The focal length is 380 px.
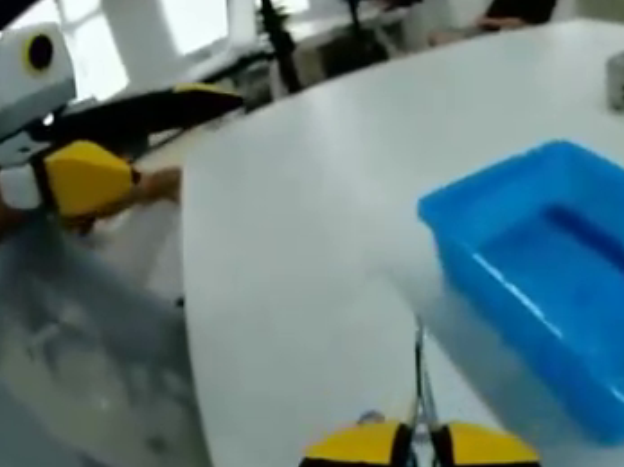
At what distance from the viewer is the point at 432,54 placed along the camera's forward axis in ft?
2.360

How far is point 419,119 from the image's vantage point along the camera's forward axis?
44.6cm

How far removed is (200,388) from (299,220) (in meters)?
0.175

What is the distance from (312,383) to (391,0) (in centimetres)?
240.3

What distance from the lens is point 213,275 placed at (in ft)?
1.075

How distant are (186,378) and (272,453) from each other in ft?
0.365

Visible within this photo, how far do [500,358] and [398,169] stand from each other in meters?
0.229

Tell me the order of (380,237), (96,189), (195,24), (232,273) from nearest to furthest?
(96,189) → (380,237) → (232,273) → (195,24)

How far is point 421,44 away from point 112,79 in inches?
119.25

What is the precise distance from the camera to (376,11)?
1983mm

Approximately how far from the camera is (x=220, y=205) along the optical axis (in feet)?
1.428

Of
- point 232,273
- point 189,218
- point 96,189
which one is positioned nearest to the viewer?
point 96,189

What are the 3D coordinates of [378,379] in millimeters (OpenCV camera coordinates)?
(33, 79, 191)

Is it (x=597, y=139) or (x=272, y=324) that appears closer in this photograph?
(x=272, y=324)

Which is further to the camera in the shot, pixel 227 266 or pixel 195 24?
pixel 195 24

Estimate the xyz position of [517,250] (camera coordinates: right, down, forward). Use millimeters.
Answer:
(131, 11, 220)

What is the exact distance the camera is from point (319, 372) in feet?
0.688

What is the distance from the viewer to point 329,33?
6.066 ft

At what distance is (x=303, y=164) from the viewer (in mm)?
447

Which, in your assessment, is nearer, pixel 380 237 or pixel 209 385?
pixel 209 385

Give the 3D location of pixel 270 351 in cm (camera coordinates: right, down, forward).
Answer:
(-2.9, 7.4, 23.6)

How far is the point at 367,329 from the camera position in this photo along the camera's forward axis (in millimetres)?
221

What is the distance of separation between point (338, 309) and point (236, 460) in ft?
0.380
